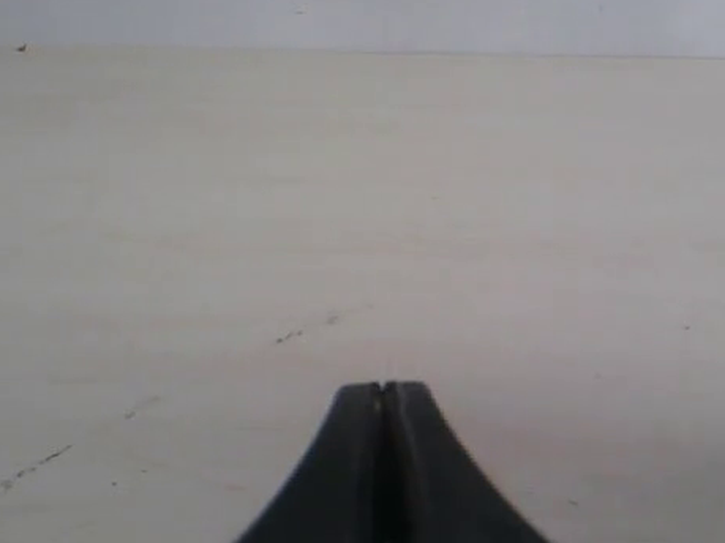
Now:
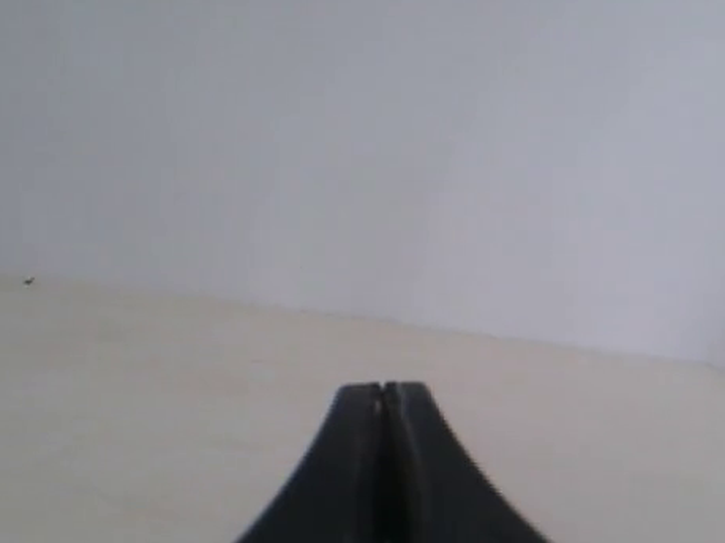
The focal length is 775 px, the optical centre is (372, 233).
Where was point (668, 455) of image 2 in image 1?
[711, 143]
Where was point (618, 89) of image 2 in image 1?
out of view
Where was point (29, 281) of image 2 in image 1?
[22, 49]
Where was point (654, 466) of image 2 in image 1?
[696, 155]
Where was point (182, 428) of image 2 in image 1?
[203, 173]
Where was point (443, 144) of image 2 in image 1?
out of view
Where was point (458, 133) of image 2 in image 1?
out of view
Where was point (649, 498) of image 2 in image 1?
[691, 185]
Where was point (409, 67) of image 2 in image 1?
out of view
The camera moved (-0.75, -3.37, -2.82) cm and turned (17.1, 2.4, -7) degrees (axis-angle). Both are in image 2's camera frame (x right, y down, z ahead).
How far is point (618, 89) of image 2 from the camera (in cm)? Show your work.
Match in image 1: out of view, so can't triangulate
Depth ≈ 64.2 cm
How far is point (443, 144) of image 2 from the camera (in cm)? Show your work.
Match in image 1: out of view, so can't triangulate
Depth ≈ 64.9 cm
